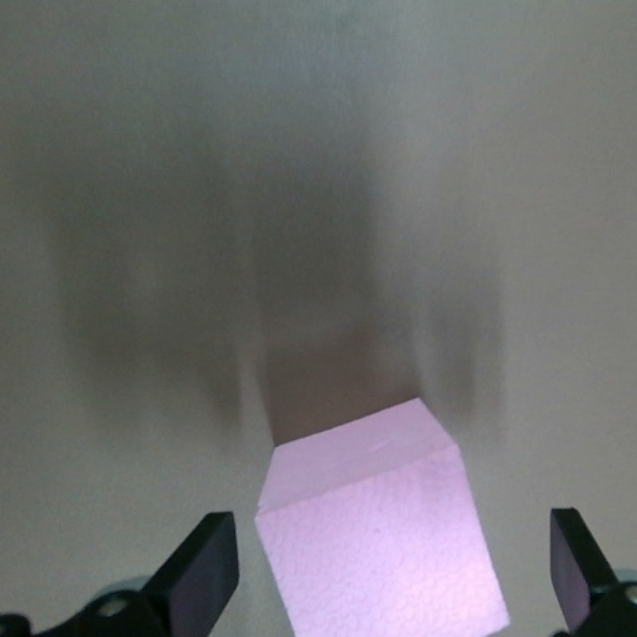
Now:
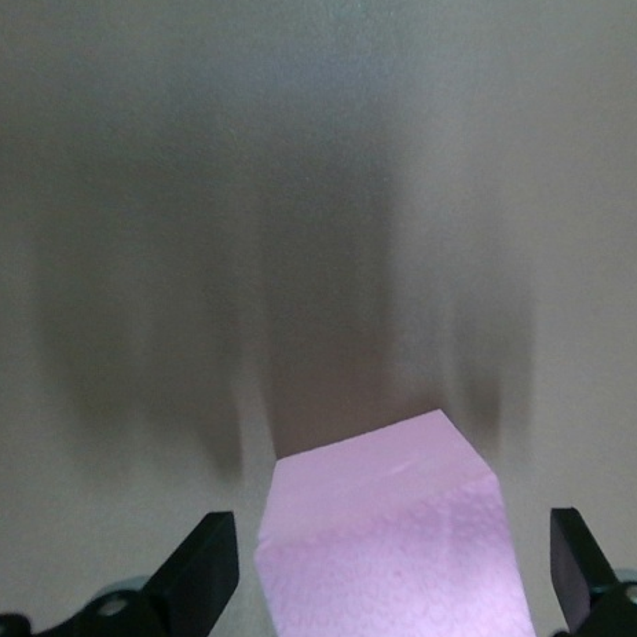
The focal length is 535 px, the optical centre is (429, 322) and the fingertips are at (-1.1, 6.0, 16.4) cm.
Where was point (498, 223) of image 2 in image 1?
[468, 225]
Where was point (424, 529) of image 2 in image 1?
[397, 492]
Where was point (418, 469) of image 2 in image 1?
[395, 445]
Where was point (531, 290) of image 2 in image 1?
[499, 287]
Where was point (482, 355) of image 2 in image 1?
[455, 349]
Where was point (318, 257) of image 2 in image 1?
[306, 260]
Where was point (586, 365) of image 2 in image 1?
[550, 355]
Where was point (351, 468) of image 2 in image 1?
[338, 448]
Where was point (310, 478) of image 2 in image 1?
[302, 457]
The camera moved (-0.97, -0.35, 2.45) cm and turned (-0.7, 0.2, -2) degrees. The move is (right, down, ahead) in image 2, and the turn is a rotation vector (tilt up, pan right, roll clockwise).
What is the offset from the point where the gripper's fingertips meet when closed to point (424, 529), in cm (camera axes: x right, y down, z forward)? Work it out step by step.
Same point in image 1: (397, 492)
Lens distortion: small
With the camera's turn undone = (397, 492) rotated by (0.7, -0.2, 2) degrees = (389, 484)
Parallax in y = 484 - 529 = -45 px
Pixels from centre = 484 - 322 = 162 px
Depth = (focal length · move down - pixels from centre · move ahead) / parallax = (535 · (-0.35) - 162 · 2.45) / (-45) = (-187.25 - 396.9) / (-45) = -584.15 / (-45) = 13.0 cm
Right of the camera = (x - centre x) · depth / focal length = (424 - 429) · 13.0 / 535 = -0.1 cm
Down from the camera = (y - centre y) · depth / focal length = (529 - 322) · 13.0 / 535 = 5.0 cm
From the fingertips = (right, down, depth) - fingertips = (-0.1, 5.0, 13.0) - (-1.1, 6.0, 16.4) = (1.0, -1.0, -3.4) cm
Between the fingers? maybe
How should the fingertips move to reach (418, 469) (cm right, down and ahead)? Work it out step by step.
Same point in image 1: (395, 445)
Lens distortion: small
With the camera's turn undone = (395, 445) rotated by (0.7, -0.2, 2) degrees = (389, 437)
Parallax in y = 437 - 469 = -32 px
Pixels from centre = 437 - 322 = 115 px
Depth = (focal length · move down - pixels from centre · move ahead) / parallax = (535 · (-0.35) - 115 · 2.45) / (-32) = (-187.25 - 281.75) / (-32) = -469 / (-32) = 14.7 cm
Right of the camera = (x - centre x) · depth / focal length = (418 - 429) · 14.7 / 535 = -0.3 cm
Down from the camera = (y - centre y) · depth / focal length = (469 - 322) · 14.7 / 535 = 4.0 cm
From the fingertips = (right, down, depth) - fingertips = (-0.3, 4.0, 14.7) - (-1.1, 6.0, 16.4) = (0.8, -2.0, -1.7) cm
Between the fingers? no
